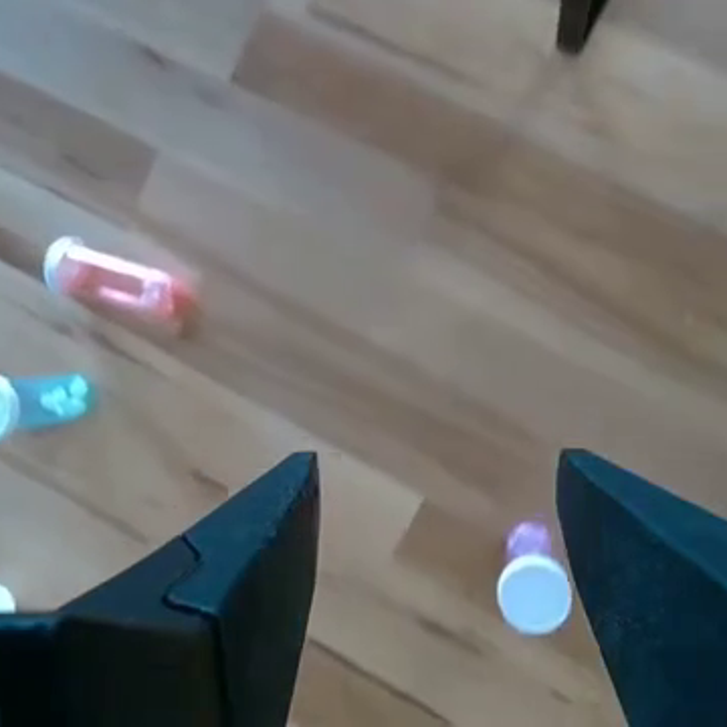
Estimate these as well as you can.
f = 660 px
What's the distance from my viewpoint to the pink medicine bottle near <87, 273>?
about 32.3 cm
